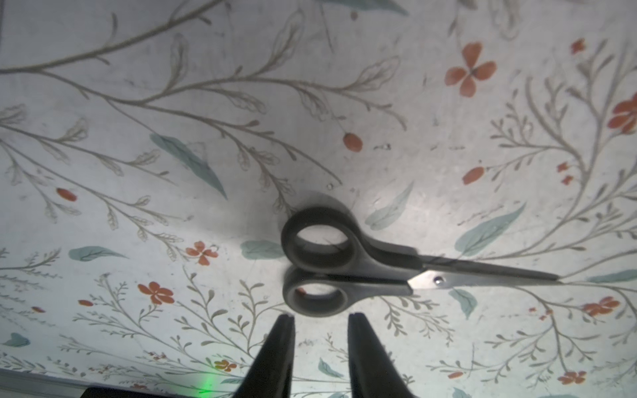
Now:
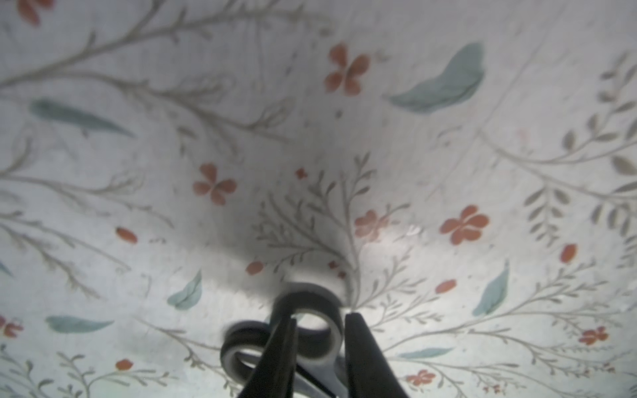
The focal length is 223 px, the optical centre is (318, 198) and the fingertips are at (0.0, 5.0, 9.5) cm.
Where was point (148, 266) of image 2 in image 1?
[361, 180]
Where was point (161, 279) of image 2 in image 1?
[368, 194]
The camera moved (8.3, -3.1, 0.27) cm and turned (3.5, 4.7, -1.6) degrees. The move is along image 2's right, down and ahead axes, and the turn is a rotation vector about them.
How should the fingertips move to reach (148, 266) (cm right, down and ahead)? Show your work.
In image 1: (361, 180)
Lens distortion: small
With the camera's turn undone = (361, 180) rotated by (-3.5, -4.7, 1.6) degrees = (342, 195)
Disparity in x = 342 − 148 = 194 px
Pixels from centre = 342 − 318 = 24 px
Depth = (focal length × move right − pixels from centre × move ahead) ÷ disparity = (223 × 8.3 − 24 × 0.27) ÷ 194 = (1850.9 − 6.48) ÷ 194 = 1844.42 ÷ 194 = 9.5 cm
Right of the camera ≈ -7.2 cm
Down from the camera ≈ 2.7 cm
Offset = (right, down, depth) − fingertips = (-7.2, 2.7, 9.5) − (0.0, 5.0, 9.5) = (-7.2, -2.3, 0.0) cm
Between the fingers? no
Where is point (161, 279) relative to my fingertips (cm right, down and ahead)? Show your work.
In image 1: (368, 194)
Lens distortion: small
With the camera's turn undone = (368, 194) rotated by (-3.5, -4.7, 1.6) degrees = (349, 209)
Disparity in x = 349 − 161 = 188 px
Pixels from centre = 349 − 318 = 31 px
Depth = (focal length × move right − pixels from centre × move ahead) ÷ disparity = (223 × 8.3 − 31 × 0.27) ÷ 188 = (1850.9 − 8.37) ÷ 188 = 1842.53 ÷ 188 = 9.8 cm
Right of the camera ≈ -6.9 cm
Down from the camera ≈ 3.4 cm
Offset = (right, down, depth) − fingertips = (-6.9, 3.4, 9.8) − (0.0, 5.0, 9.5) = (-6.9, -1.6, 0.3) cm
Between the fingers? no
